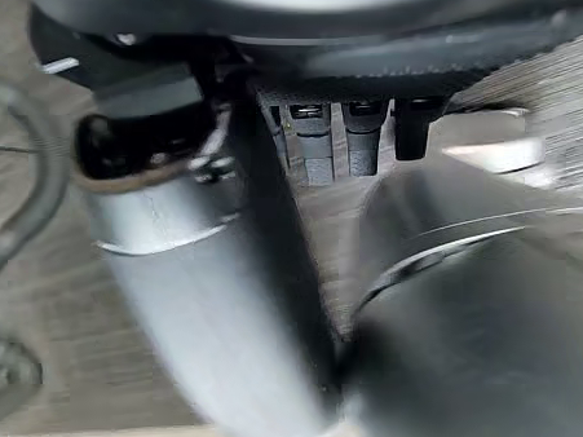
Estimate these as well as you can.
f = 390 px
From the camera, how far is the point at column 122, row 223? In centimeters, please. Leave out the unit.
6.8
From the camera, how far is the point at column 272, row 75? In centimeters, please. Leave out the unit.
7.0
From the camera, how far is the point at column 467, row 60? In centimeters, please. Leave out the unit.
5.9
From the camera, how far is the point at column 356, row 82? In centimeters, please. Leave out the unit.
7.7
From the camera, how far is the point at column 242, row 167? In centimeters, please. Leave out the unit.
7.0
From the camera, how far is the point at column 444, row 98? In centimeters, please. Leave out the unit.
11.5
